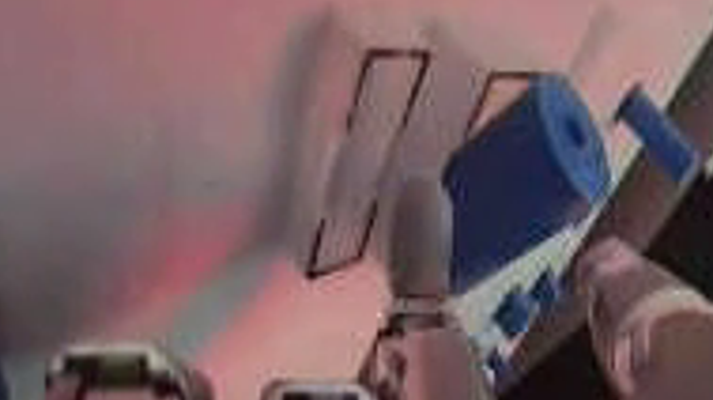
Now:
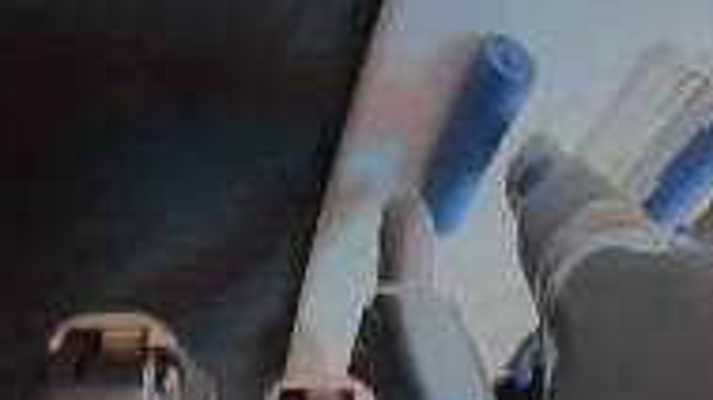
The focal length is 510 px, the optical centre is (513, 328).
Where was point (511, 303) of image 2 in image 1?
out of view
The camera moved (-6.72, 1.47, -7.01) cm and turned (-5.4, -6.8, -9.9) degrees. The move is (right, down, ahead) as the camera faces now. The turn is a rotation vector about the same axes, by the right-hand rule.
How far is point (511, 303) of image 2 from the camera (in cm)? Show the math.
Same point in image 1: out of view, so can't triangulate
Depth ~ 28.8 cm
